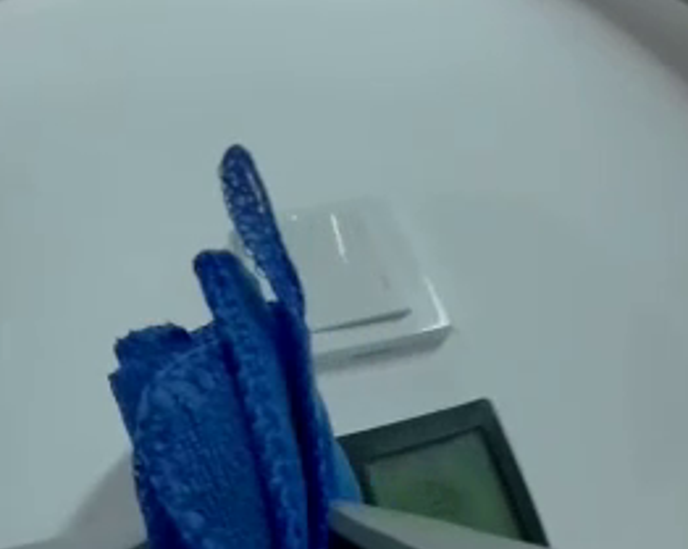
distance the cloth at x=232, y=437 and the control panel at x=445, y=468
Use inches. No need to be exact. About 4 in.
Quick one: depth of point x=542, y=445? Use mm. About 152 mm.
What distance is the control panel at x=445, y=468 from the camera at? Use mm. About 130 mm.
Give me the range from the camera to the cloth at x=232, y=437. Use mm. About 72 mm.
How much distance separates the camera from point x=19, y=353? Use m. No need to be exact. About 0.14 m.
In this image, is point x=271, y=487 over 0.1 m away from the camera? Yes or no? No.
